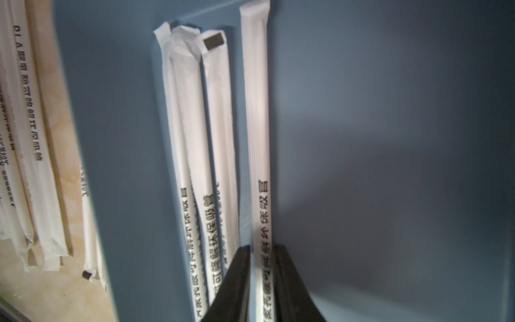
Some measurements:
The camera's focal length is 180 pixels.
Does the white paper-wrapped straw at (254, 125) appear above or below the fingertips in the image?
above
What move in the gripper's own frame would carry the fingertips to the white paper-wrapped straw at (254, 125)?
0.3 centimetres left, 6.1 centimetres up, 2.9 centimetres forward
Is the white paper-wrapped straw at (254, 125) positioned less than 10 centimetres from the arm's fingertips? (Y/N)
Y
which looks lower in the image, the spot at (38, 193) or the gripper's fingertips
the gripper's fingertips
